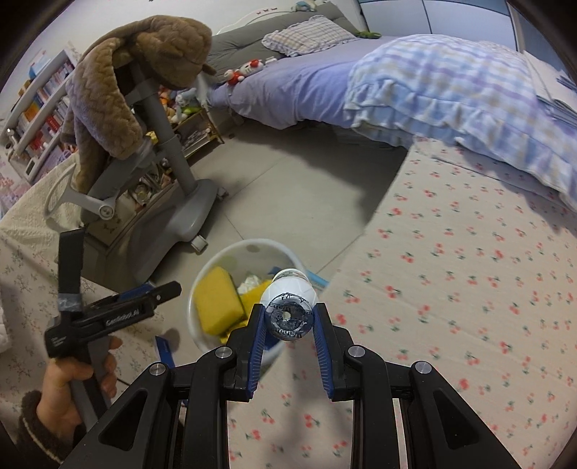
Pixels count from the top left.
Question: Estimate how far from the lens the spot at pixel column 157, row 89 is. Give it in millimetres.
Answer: I'd estimate 552 mm.

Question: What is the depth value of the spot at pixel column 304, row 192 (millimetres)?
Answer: Close to 822 mm.

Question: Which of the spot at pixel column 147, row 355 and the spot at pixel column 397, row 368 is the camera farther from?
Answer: Probably the spot at pixel column 147, row 355.

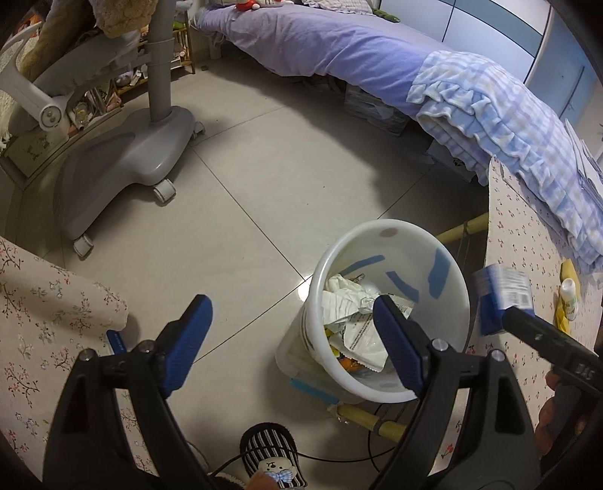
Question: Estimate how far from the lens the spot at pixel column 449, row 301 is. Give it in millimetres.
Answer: I'd estimate 221 mm.

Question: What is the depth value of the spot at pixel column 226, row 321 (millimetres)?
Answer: Close to 461 mm.

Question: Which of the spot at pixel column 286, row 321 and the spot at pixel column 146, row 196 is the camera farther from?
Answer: Probably the spot at pixel column 146, row 196.

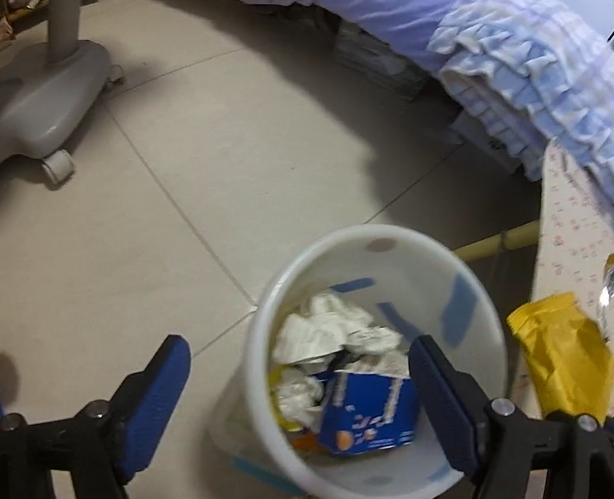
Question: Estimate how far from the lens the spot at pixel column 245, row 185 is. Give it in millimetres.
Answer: I'd estimate 587 mm.

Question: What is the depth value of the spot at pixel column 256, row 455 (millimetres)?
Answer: Close to 296 mm.

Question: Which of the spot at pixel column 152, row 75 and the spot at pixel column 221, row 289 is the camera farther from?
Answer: Probably the spot at pixel column 152, row 75.

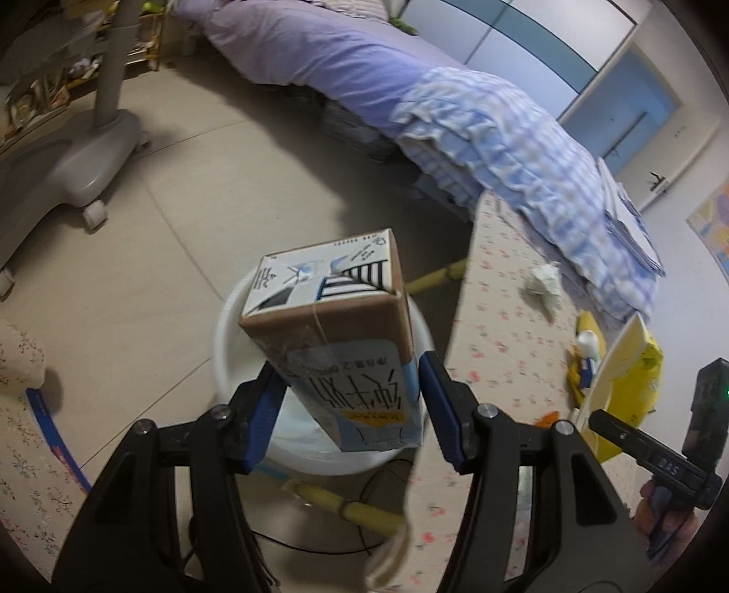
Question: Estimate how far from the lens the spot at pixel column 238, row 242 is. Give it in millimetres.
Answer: I'd estimate 564 mm.

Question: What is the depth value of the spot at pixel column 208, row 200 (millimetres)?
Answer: Close to 580 mm.

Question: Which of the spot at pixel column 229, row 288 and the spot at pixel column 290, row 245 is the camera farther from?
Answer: Probably the spot at pixel column 290, row 245.

